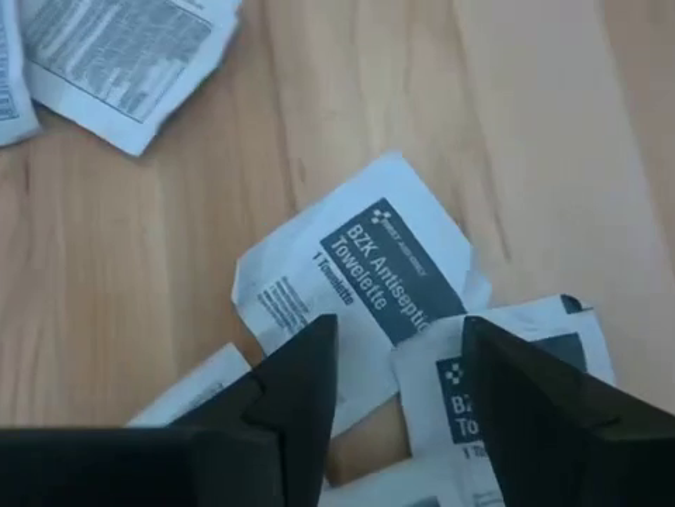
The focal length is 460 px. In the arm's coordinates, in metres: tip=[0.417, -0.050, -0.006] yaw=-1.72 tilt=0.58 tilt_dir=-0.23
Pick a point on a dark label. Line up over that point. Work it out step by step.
Dark label: at (393, 275)
Going straight down, the gripper lands at: (399, 333)
Offset right in the image ~ -0.001 m
Offset up in the image ~ 0.014 m
Image right, in the arm's axes = (cos(yaw), sin(yaw)) = (cos(-1.72), sin(-1.72)) = (-0.149, -0.989)
Image up, in the arm's axes = (-sin(yaw), cos(yaw)) = (0.989, -0.149)
Move = offset right * image right + offset up * image up = -0.001 * (-0.149, -0.989) + 0.014 * (0.989, -0.149) = (0.014, -0.001) m
New position = tip + move = (0.417, -0.050) + (0.014, -0.001) = (0.431, -0.051) m
Length of the move = sqrt(0.014**2 + (-0.001)**2) = 0.014 m
Lined up before the move (within 0.02 m)? 0.014 < 0.02, so yes
